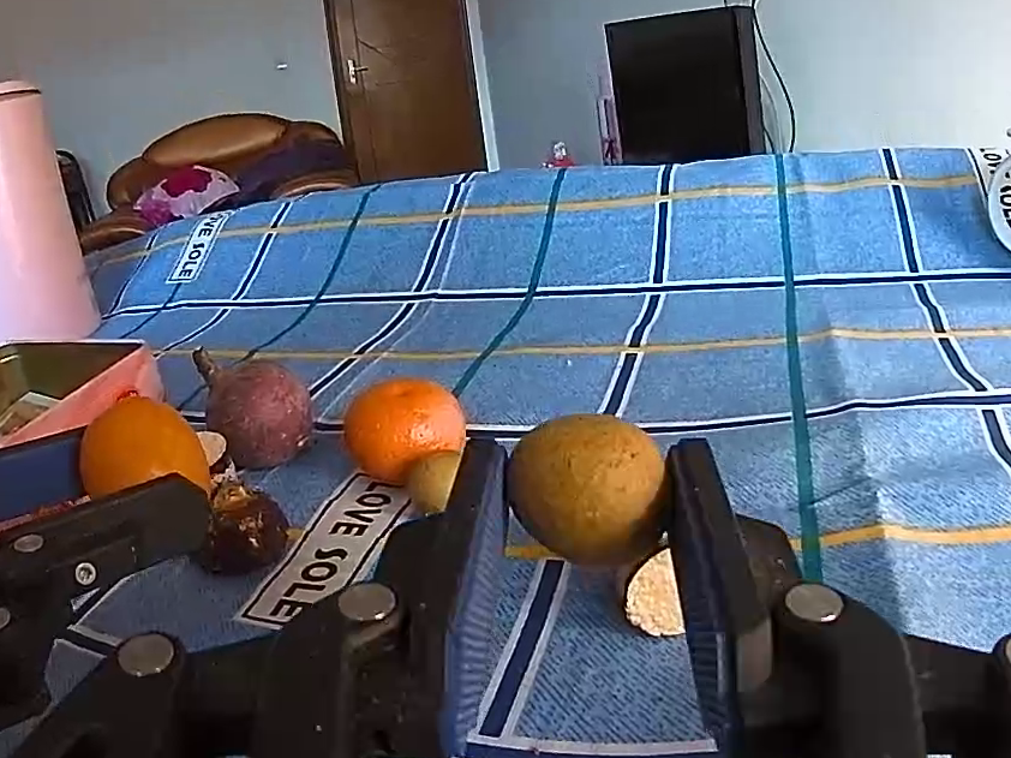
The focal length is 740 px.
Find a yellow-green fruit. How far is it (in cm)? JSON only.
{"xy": [587, 491], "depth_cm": 10.9}
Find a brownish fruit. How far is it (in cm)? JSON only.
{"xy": [255, 399], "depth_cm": 27.8}
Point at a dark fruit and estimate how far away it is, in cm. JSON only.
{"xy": [247, 535], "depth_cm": 22.0}
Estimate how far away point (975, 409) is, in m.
0.260
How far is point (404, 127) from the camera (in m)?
4.485
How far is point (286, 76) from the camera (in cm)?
408.5
